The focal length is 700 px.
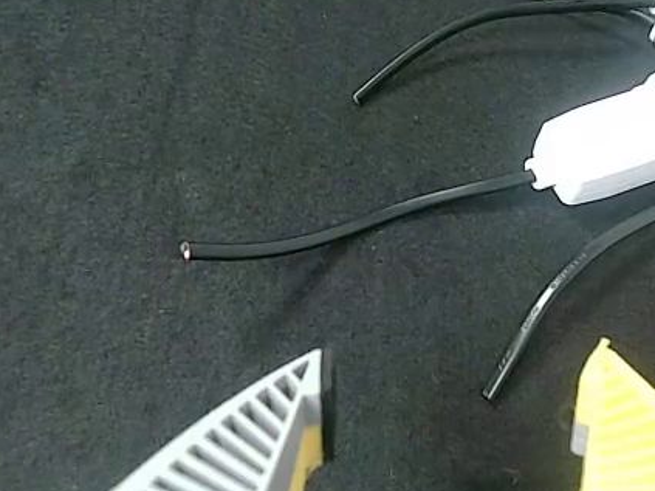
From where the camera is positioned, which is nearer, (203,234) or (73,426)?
(73,426)

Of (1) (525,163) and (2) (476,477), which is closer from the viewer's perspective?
(2) (476,477)

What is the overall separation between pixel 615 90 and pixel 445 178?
0.079 meters

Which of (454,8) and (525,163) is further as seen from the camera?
(454,8)

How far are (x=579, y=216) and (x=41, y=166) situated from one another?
0.186m

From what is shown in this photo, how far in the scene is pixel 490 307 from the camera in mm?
224

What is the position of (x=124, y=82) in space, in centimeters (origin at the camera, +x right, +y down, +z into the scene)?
(-7.5, -6.0, 26.6)

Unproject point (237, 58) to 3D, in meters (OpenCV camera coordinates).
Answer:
(-0.034, -0.072, 0.272)

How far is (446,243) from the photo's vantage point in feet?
0.769

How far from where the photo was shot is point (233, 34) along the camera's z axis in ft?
0.910

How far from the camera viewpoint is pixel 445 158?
9.85 inches

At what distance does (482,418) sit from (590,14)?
0.576 feet

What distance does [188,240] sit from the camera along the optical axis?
0.769 feet

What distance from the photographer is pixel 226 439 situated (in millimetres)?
103

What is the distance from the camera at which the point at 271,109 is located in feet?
0.854

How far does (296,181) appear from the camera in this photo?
0.807 ft

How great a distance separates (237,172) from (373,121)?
0.175 ft

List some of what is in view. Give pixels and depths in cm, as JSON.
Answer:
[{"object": "plugs", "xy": [615, 144], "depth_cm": 22.9}]
